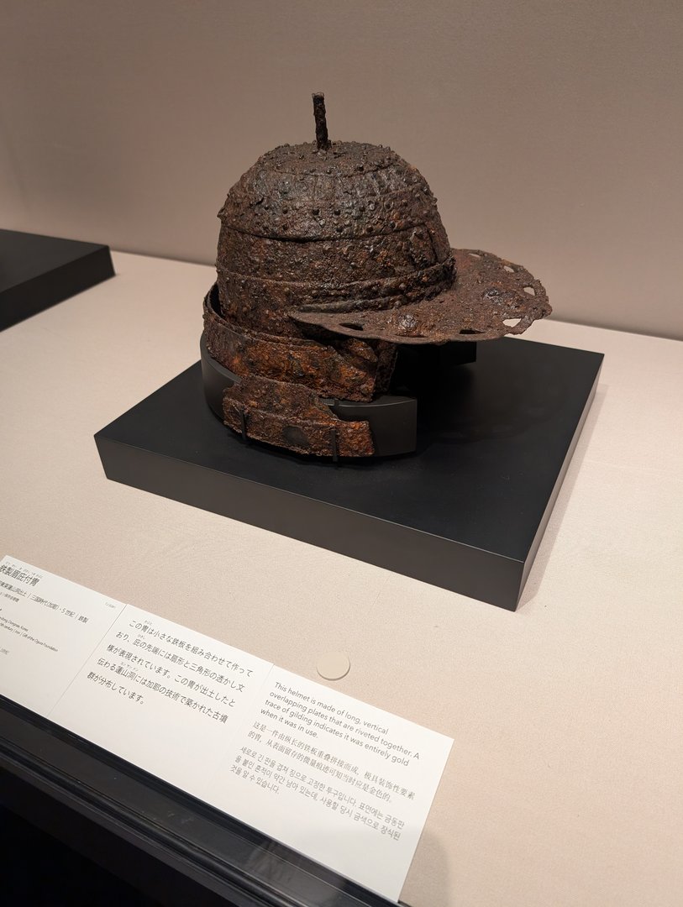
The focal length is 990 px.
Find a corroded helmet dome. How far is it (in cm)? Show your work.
Pixel: (340, 288)
Endpoints: (223, 397), (435, 207)
Span in the image = sqrt((435 - 223)^2 + (397 - 207)^2) = 285 px
Actual span ≈ 24.3 cm
Distance = focal length * actual span / span in the image = 990 * 24.3 / 285 = 84.4 cm
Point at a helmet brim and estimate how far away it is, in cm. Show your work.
Pixel: (448, 310)
Endpoints: (297, 323), (544, 290)
Span in the image = sqrt((544 - 297)^2 + (323 - 290)^2) = 249 px
Actual span ≈ 21.0 cm
Distance = focal length * actual span / span in the image = 990 * 21.0 / 249 = 83.5 cm
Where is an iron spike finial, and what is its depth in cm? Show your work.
Pixel: (320, 122)
Endpoints: (317, 91), (323, 150)
Span in the image = sqrt((323 - 317)^2 + (150 - 91)^2) = 59 px
Actual span ≈ 5.1 cm
Distance = focal length * actual span / span in the image = 990 * 5.1 / 59 = 85.6 cm
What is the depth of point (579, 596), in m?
0.85
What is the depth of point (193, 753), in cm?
73.1
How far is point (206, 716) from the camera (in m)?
0.74
